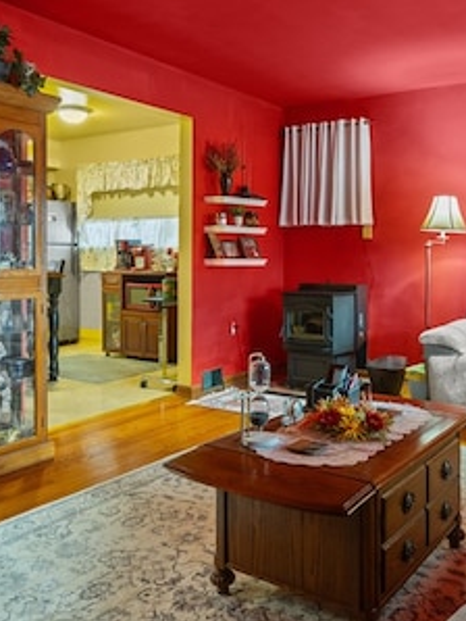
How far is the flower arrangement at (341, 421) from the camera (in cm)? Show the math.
Endpoints: (308, 412), (387, 430)
Real span ≈ 28.6 cm
Apparent span = √((387 - 308)² + (430 - 412)²) = 81 px
Focal length ≈ 640 px
Depth = focal length × real span / apparent span = 640 × 28.6 / 81 = 226.0 cm
